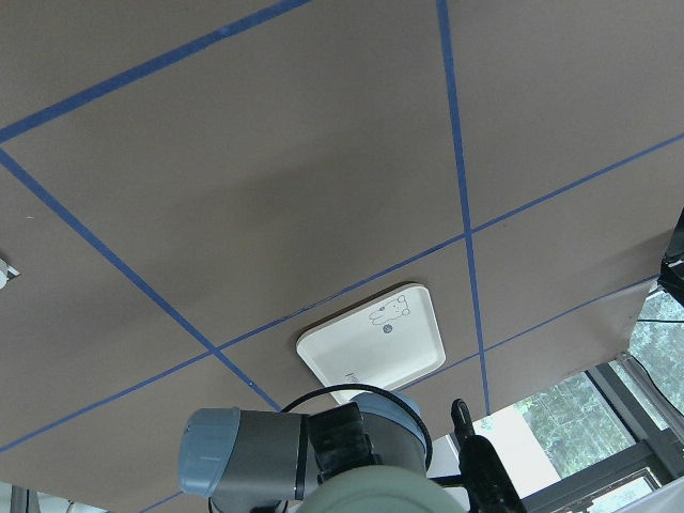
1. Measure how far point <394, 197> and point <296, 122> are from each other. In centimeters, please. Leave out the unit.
17.2
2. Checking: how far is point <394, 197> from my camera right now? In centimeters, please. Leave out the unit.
60.2
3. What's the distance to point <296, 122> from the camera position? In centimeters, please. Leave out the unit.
48.1
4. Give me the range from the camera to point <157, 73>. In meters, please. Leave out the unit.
0.404
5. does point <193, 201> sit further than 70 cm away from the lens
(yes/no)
no
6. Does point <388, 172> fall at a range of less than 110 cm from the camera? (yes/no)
yes
